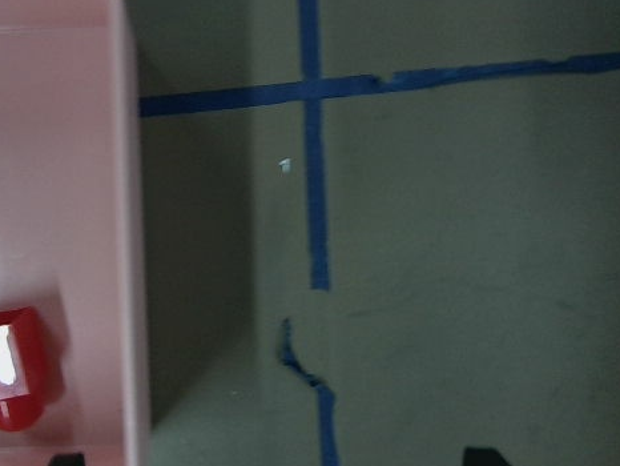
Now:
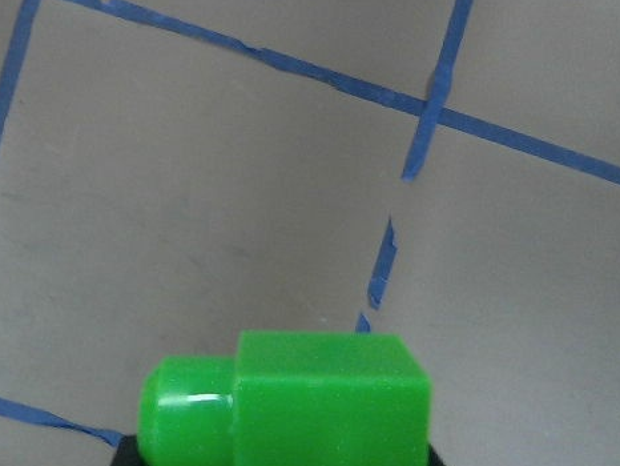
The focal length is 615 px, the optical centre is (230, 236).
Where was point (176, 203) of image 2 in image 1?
[527, 258]
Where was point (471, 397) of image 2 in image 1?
out of view
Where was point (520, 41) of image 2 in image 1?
out of view
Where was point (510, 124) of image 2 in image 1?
out of view
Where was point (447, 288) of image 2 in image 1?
out of view
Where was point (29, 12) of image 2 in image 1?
[314, 123]
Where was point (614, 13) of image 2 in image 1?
out of view
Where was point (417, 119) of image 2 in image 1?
out of view
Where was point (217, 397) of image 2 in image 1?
out of view
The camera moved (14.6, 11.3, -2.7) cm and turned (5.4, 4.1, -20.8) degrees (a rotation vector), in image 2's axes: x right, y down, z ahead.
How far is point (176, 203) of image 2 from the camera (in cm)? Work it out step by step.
Same point in image 1: (527, 258)
Lens distortion: small
With the camera's turn undone = (527, 258) rotated by (-5.4, -4.1, 20.8) degrees = (443, 409)
Shift in x = 443 - 176 = 267 px
Pixels from centre = 443 - 230 = 213 px
Depth = (focal length * move right - pixels from centre * move ahead) / shift = (615 * 14.6 - 213 * (-2.7)) / 267 = (8979 - (-575.1)) / 267 = 9554.1 / 267 = 35.8 cm
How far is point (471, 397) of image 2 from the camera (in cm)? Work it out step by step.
Same point in image 1: out of view, so can't triangulate
Depth by eye ~ 37.6 cm
